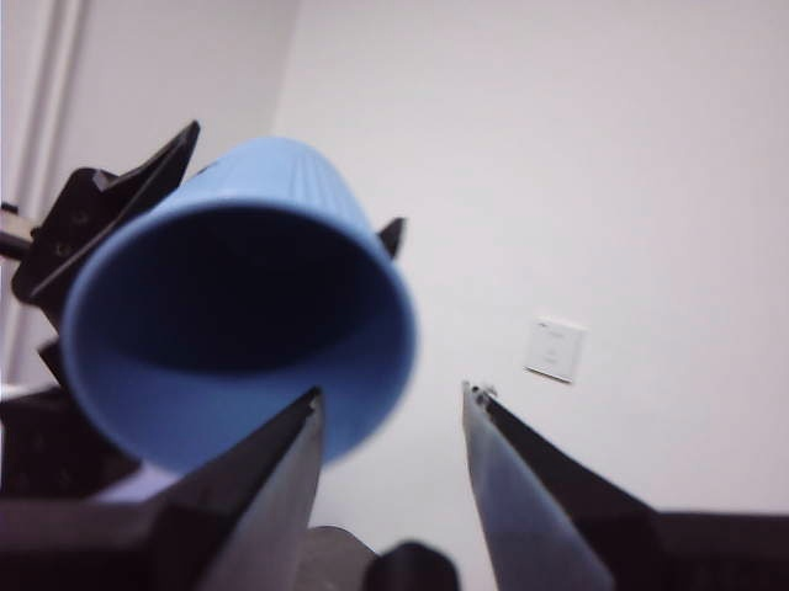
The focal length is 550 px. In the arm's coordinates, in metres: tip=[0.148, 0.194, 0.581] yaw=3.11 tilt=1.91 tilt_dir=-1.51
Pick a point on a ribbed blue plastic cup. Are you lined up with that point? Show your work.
Ribbed blue plastic cup: at (253, 292)
Where the gripper would land, going straight down: (403, 400)
Gap right in the image ~ -0.058 m
Gap up in the image ~ 0.069 m
Image right, in the arm's axes = (cos(yaw), sin(yaw)) = (cos(3.11), sin(3.11)) = (-1.000, 0.032)
Image up, in the arm's axes = (-sin(yaw), cos(yaw)) = (-0.032, -1.000)
Move = gap right * image right + gap up * image up = -0.058 * (-1.000, 0.032) + 0.069 * (-0.032, -1.000) = (0.056, -0.071) m
Target = tip + move = (0.148, 0.194) + (0.056, -0.071) = (0.204, 0.123) m
Distance to move = sqrt(0.056**2 + (-0.071)**2) = 0.090 m
Lined up (within 0.02 m)? 0.090 >= 0.02, so no
